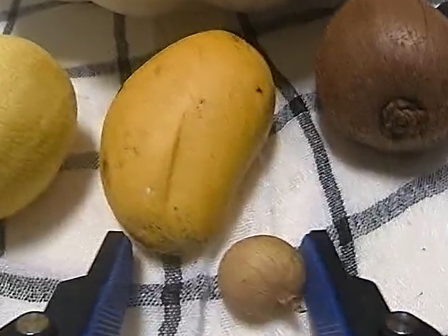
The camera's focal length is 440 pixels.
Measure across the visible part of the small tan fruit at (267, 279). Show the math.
Real span ≈ 2.3 cm
Endpoints: (218, 279), (304, 279)
Span in pixels = 304 − 218 = 86 px
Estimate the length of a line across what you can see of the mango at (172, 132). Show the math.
Real span ≈ 4.7 cm
Endpoints: (112, 102), (248, 169)
Span in pixels = √((248 − 112)² + (169 − 102)²) = 152 px
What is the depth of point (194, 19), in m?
0.20
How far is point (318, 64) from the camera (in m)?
0.14
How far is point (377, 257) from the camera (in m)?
0.12
